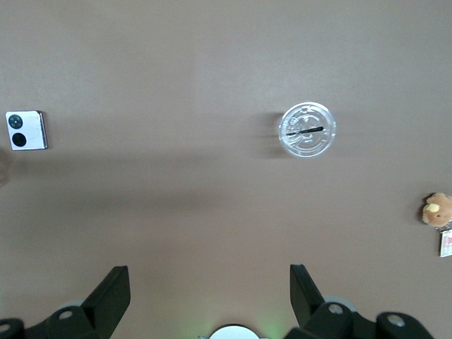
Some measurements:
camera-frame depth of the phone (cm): 60.7
